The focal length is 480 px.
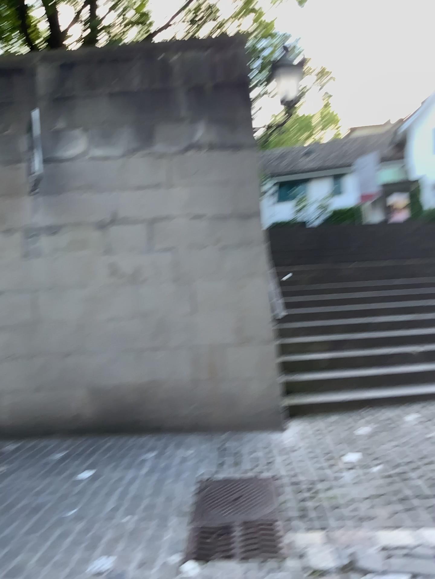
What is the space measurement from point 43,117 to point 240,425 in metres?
3.25

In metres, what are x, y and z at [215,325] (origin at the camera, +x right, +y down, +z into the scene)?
(-0.01, 0.37, 4.19)

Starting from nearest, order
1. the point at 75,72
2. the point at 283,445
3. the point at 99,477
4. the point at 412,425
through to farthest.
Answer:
the point at 99,477 < the point at 283,445 < the point at 412,425 < the point at 75,72

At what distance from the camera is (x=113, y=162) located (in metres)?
4.28

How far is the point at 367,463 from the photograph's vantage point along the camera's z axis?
3352mm

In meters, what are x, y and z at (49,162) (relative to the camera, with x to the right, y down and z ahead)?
(-1.50, -1.08, 4.32)

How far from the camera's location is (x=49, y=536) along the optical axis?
261cm

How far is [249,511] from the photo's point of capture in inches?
110

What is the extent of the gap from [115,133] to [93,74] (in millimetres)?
584

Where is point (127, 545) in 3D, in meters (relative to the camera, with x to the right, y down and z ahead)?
(-0.46, 1.36, 2.49)

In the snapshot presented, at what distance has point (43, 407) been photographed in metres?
4.23

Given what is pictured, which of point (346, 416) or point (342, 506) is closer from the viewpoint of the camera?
point (342, 506)

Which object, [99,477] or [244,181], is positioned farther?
[244,181]

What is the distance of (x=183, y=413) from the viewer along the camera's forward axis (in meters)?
4.18

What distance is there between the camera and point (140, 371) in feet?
13.8

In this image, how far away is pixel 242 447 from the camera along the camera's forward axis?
377 centimetres

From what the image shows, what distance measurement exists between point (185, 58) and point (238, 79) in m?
0.50

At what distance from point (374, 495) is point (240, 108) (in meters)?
3.22

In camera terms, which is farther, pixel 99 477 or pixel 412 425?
pixel 412 425

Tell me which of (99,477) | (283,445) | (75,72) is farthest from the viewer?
(75,72)

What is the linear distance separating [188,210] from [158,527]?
2.54 m

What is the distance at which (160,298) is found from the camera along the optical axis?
13.9 feet

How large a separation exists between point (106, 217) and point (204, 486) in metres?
2.40
